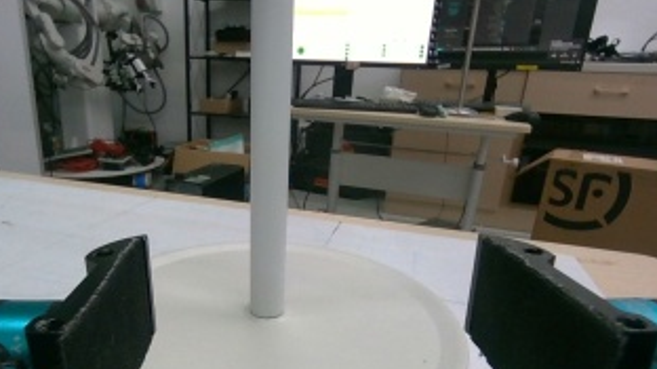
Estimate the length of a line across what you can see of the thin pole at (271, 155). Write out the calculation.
Actual size ≈ 1.8 cm
Endpoints: (251, 155), (289, 156)
Size in pixels = sqrt((289 - 251)^2 + (156 - 155)^2) = 38 px
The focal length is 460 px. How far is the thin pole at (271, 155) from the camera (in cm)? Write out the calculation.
Depth = focal length * actual size / size in pixels = 460 * 1.8 / 38 = 21.8 cm
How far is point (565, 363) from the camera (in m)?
0.075
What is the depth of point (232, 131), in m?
3.309
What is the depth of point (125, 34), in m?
2.963
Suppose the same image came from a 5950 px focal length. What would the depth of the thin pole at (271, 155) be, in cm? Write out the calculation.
Depth = focal length * actual size / size in pixels = 5950 * 1.8 / 38 = 281.8 cm
